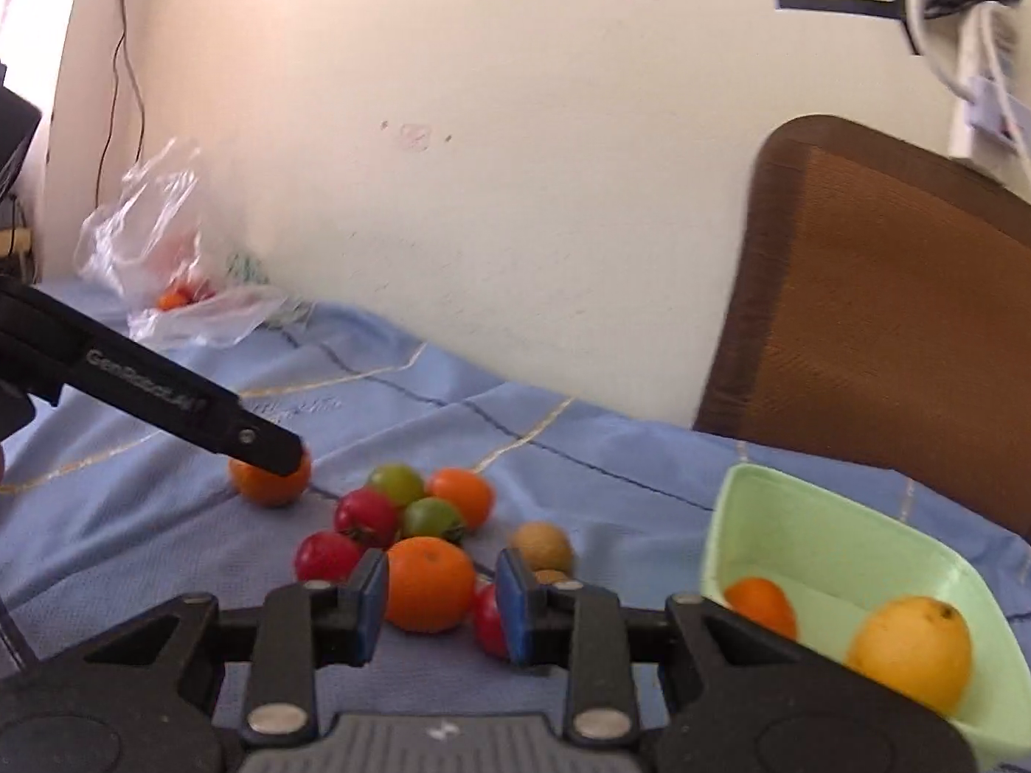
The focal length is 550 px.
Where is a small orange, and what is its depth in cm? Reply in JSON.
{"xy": [458, 485], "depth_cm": 25.5}
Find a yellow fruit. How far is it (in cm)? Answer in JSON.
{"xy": [888, 652], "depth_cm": 14.2}
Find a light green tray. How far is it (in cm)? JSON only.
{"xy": [839, 558], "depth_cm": 23.9}
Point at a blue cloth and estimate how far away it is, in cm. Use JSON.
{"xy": [110, 516], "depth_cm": 21.6}
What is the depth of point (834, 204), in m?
0.297
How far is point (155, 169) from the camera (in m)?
0.508
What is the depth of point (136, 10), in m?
0.583
